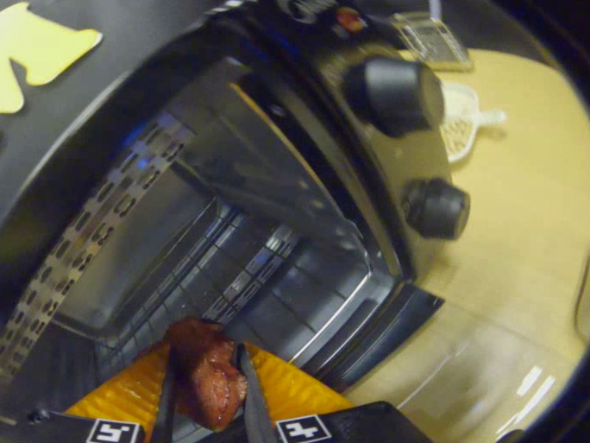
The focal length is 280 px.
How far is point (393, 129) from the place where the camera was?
0.278 feet

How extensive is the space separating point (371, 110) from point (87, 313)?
0.35 metres

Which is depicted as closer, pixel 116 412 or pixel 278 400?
pixel 116 412

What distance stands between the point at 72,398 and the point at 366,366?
232mm

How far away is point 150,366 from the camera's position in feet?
0.30

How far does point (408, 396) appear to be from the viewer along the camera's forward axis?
4.70 inches

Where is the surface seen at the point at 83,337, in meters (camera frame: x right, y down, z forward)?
(-0.233, 0.156, 0.223)

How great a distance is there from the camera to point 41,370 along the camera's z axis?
129 millimetres

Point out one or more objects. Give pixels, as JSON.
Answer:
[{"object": "black toaster oven", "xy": [130, 184]}, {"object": "lowered glass door", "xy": [474, 373]}, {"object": "small clear tray", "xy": [430, 41]}, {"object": "light wooden table", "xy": [526, 208]}, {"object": "white slotted spoon-like dish", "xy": [461, 123]}]

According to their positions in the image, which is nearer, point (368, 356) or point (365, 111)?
point (365, 111)

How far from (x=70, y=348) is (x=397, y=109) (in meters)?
0.34

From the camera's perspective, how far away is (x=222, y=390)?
9.1cm

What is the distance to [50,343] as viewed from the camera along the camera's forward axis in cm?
17.1

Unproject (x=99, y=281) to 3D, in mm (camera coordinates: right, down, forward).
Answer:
(-211, 77, 243)

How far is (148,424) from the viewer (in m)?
0.06

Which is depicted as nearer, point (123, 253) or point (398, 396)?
point (398, 396)

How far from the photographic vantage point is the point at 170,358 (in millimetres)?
103

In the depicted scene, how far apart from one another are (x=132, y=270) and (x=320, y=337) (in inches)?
9.04
